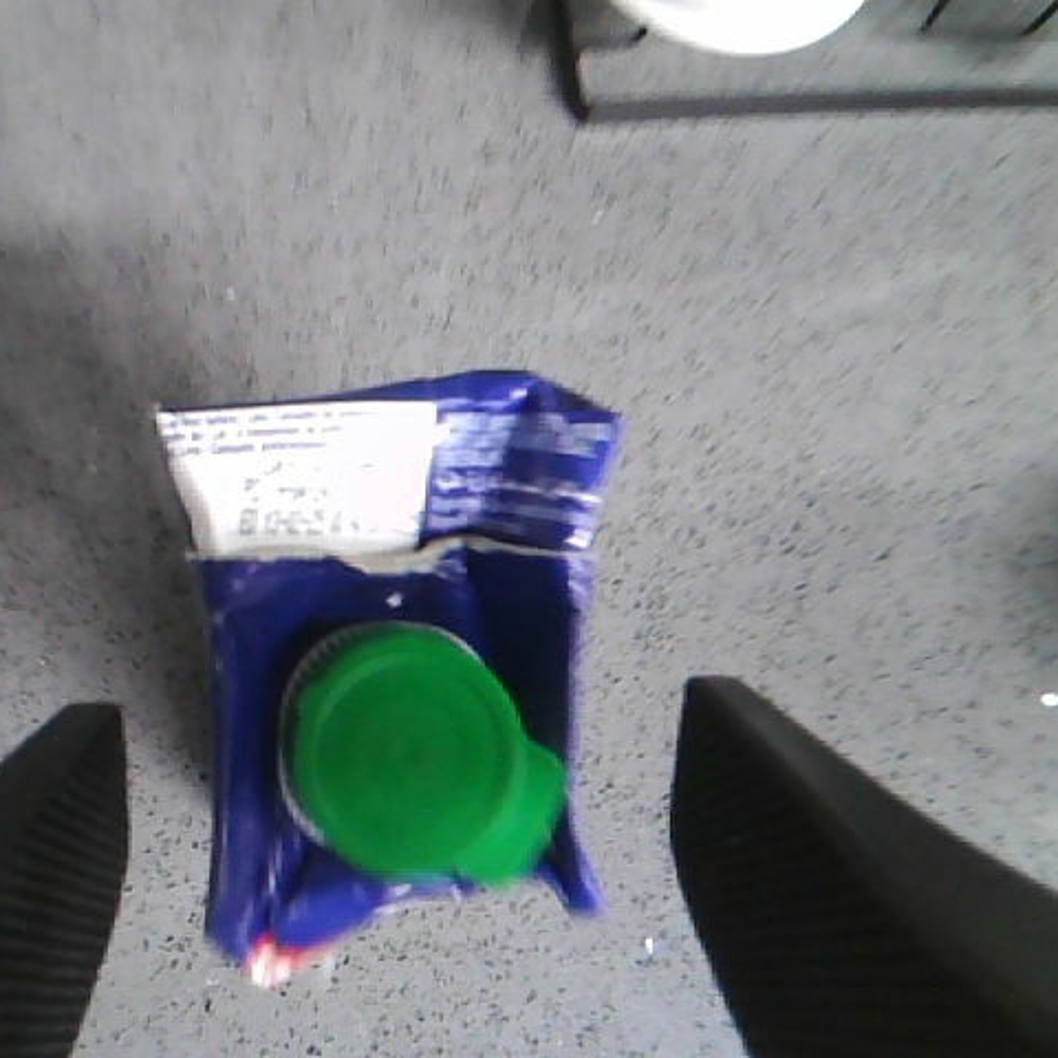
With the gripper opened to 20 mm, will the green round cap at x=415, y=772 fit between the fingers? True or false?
false
